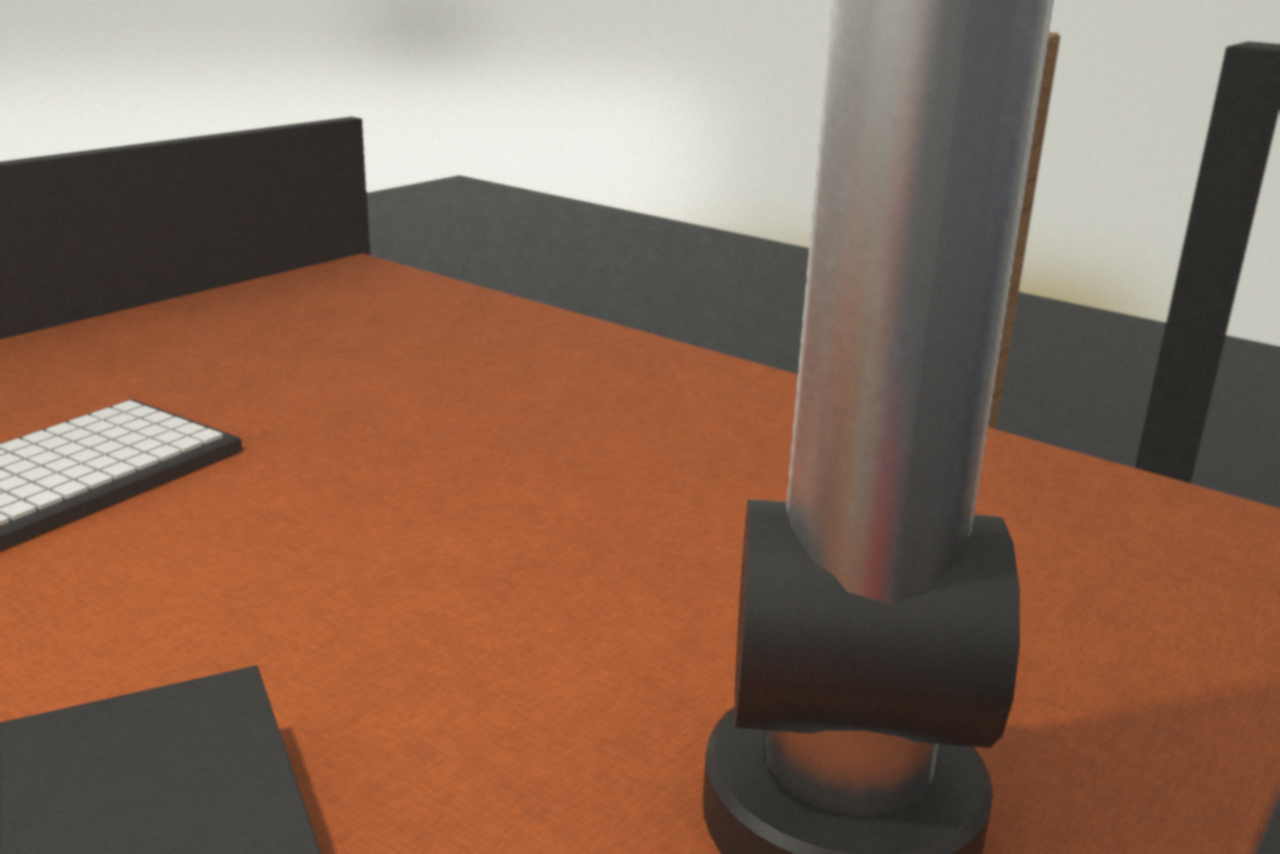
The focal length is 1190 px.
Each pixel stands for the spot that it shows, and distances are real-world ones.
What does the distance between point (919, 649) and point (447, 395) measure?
64.3 cm

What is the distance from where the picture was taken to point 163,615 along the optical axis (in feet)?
2.31

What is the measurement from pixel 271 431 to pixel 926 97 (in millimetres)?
688

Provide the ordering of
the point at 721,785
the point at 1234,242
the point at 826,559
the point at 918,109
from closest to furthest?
the point at 918,109
the point at 826,559
the point at 721,785
the point at 1234,242

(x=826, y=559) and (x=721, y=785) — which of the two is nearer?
(x=826, y=559)

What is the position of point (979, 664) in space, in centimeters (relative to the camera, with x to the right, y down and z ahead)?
(13.4, 9.4, 47.0)

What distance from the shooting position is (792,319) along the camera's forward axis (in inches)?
170.61

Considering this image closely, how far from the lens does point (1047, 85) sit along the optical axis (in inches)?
64.28

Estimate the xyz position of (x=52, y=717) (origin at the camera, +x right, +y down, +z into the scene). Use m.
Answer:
(-0.268, 0.133, 0.545)

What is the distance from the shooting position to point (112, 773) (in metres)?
0.51

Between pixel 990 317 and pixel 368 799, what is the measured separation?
36.0 cm

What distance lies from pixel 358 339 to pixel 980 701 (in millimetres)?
827

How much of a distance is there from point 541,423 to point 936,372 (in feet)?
1.91

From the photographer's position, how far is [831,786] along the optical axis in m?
0.51

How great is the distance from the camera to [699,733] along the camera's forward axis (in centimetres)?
62.0

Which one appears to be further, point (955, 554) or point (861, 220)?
point (955, 554)

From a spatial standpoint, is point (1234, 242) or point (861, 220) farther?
point (1234, 242)

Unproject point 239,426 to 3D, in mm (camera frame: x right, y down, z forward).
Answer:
(-323, 0, 963)

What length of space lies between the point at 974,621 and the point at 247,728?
0.32m

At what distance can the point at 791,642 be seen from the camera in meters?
0.47

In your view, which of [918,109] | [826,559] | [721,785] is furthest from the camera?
[721,785]

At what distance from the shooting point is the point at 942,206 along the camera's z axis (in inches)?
16.32

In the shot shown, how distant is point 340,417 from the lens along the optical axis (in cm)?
98.7
